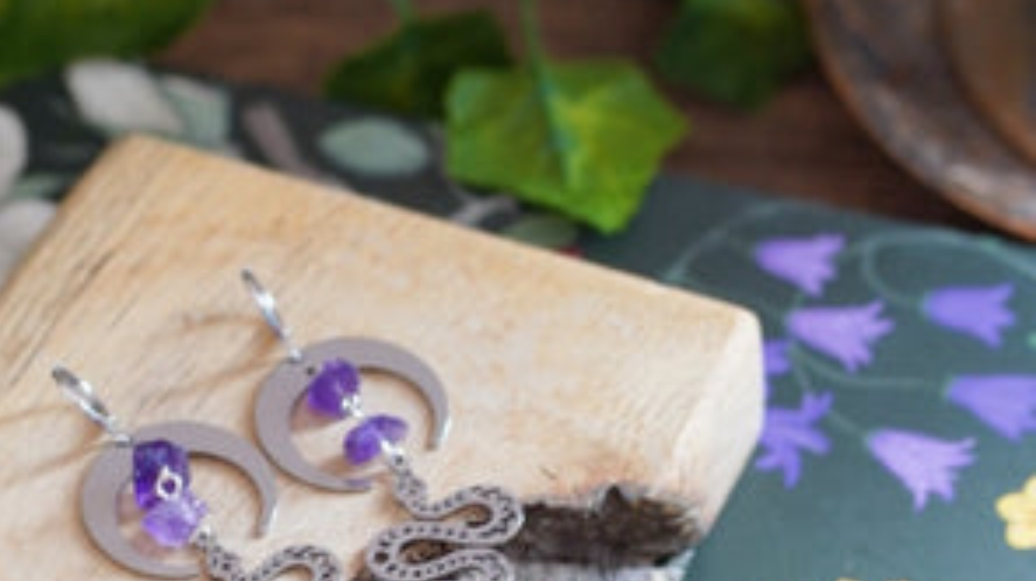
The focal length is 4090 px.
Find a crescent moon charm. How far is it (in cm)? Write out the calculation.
Pixel: (120, 477)
Endpoints: (85, 526), (260, 453)
Size in pixels = √((260 − 85)² + (526 − 453)²) = 190 px
True size ≈ 2.6 cm
Depth = focal length × true size ÷ size in pixels = 4090 × 2.6 ÷ 190 = 56.0 cm
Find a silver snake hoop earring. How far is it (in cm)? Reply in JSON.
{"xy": [190, 544], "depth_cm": 55.6}
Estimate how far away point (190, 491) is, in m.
0.56
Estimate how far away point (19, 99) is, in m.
0.65
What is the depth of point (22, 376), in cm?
57.7
